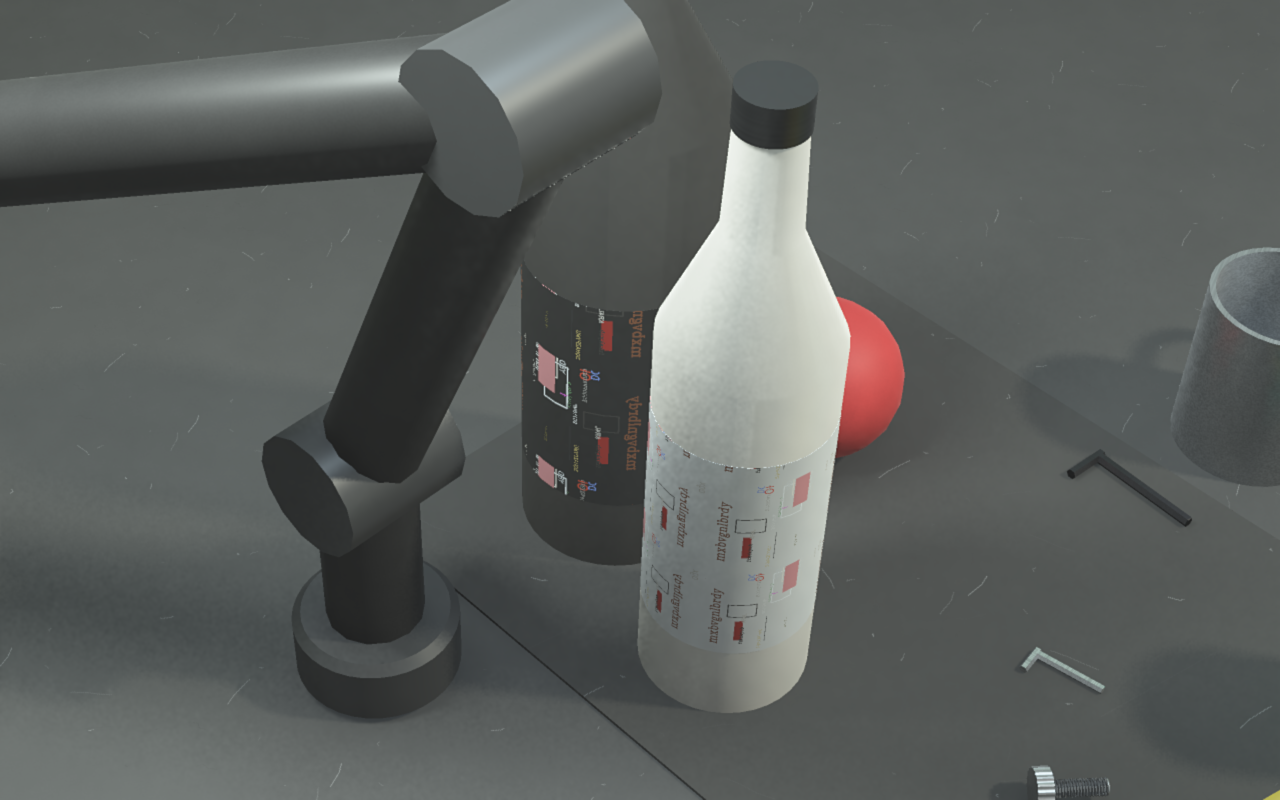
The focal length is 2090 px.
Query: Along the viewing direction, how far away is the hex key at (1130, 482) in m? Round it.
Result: 1.01 m
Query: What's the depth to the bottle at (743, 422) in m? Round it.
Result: 0.79 m
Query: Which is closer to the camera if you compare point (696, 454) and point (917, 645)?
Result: point (696, 454)
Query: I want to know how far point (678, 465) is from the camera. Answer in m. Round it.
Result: 0.82 m
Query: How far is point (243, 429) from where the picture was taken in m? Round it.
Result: 1.03 m
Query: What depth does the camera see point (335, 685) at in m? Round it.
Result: 0.88 m
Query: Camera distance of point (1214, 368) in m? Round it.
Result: 0.99 m
